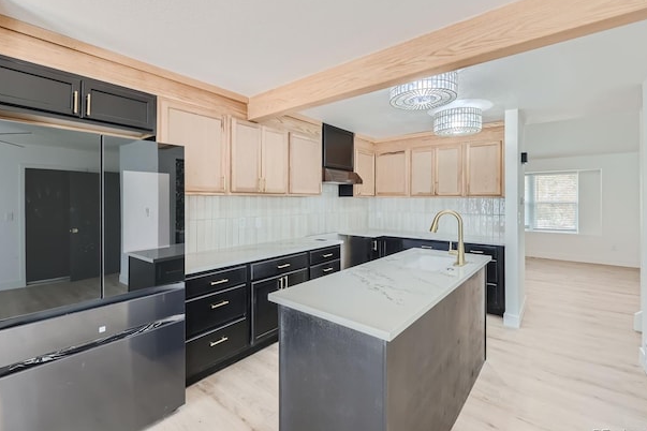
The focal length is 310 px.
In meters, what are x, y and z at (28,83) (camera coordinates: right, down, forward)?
(-1.66, -0.75, 1.70)

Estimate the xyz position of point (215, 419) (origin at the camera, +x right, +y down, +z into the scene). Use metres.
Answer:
(-0.70, 1.32, 1.98)

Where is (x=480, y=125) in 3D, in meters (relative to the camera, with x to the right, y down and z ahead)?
(1.44, -0.83, 2.85)

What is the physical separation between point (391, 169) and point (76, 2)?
4045mm

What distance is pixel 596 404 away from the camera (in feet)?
7.04

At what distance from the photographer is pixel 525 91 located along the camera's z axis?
2770 millimetres

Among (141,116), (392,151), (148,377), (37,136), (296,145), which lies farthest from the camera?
(392,151)

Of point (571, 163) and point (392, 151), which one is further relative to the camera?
point (571, 163)

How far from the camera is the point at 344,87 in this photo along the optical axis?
2.25 metres

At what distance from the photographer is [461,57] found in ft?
5.72

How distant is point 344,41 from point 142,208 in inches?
63.8

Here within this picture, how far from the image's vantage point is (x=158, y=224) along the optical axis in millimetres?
1951

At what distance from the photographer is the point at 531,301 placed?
14.5 feet

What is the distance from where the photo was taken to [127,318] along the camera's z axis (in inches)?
69.6

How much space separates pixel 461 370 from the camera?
2.09 m

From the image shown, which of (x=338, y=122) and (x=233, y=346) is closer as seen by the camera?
(x=233, y=346)

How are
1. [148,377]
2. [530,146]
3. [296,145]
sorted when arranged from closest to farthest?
[148,377] < [296,145] < [530,146]

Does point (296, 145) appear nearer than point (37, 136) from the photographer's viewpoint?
No

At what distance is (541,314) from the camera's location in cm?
386

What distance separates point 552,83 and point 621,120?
12.3ft

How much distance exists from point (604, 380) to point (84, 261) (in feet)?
12.2

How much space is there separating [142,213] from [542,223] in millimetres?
8671

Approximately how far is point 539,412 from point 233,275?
238cm
